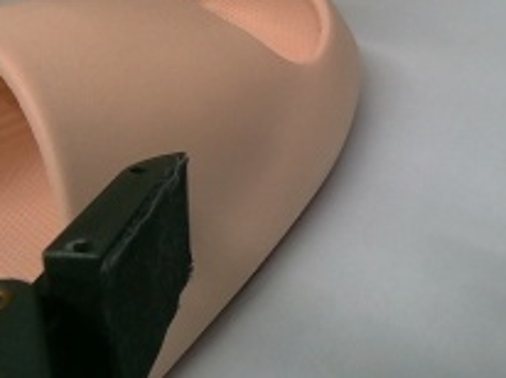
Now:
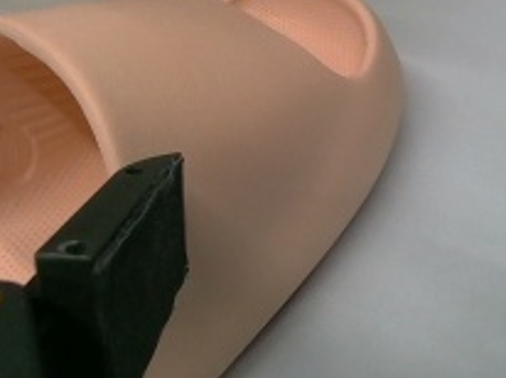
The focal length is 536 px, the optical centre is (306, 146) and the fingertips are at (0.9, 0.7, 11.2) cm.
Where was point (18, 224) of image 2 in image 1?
out of view
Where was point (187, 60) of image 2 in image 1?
[129, 51]
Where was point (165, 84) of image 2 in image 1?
[105, 75]
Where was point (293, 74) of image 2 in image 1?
[243, 63]
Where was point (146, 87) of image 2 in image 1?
[84, 78]
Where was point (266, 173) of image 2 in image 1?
[213, 159]
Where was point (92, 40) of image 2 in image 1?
[34, 36]
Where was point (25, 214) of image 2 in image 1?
out of view
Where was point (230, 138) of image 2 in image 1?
[173, 126]
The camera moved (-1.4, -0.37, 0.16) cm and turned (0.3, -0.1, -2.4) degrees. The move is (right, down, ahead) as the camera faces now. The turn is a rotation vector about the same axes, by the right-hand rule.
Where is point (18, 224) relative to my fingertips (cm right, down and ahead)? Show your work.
Same point in image 1: out of view, so can't triangulate
Estimated depth ~ 16.2 cm
Right of the camera = (x - centre x) * depth / focal length = (18 - 306) * 16.2 / 536 = -8.7 cm
Down from the camera = (y - centre y) * depth / focal length = (224 - 146) * 16.2 / 536 = 2.4 cm
Offset = (right, down, depth) - fingertips = (-8.7, 2.4, 16.2) - (0.9, 0.7, 11.2) = (-9.6, 1.7, 5.0) cm
Between the fingers? no
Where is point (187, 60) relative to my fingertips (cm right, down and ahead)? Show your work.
Same point in image 1: (129, 51)
Lens distortion: small
Corrected for the turn = (129, 51) rotated by (-0.3, 0.1, 2.4) degrees = (134, 47)
Shift in x = 134 - 187 = -53 px
Pixels from centre = 134 - 306 = -172 px
Depth = (focal length * move right - pixels from centre * move ahead) / shift = (536 * (-1.4) - (-172) * 0.16) / (-53) = (-750.4 - (-27.52)) / (-53) = -722.88 / (-53) = 13.6 cm
Right of the camera = (x - centre x) * depth / focal length = (187 - 306) * 13.6 / 536 = -3.0 cm
Down from the camera = (y - centre y) * depth / focal length = (60 - 146) * 13.6 / 536 = -2.2 cm
Offset = (right, down, depth) - fingertips = (-3.0, -2.2, 13.6) - (0.9, 0.7, 11.2) = (-3.9, -2.9, 2.4) cm
Between the fingers? no
